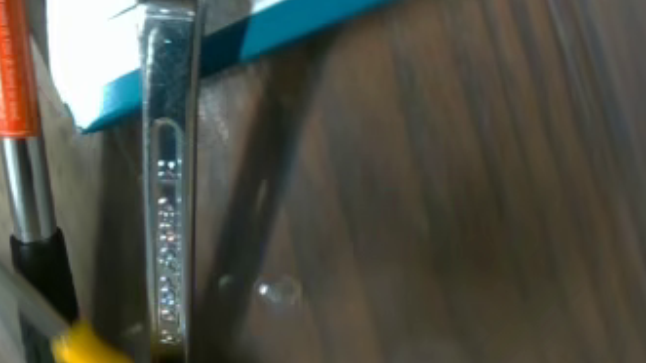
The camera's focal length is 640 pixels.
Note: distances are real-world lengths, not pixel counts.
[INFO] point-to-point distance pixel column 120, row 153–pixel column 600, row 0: 11 centimetres
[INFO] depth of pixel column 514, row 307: 16 centimetres
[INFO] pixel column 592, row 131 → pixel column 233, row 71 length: 8 centimetres
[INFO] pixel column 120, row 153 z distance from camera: 15 centimetres
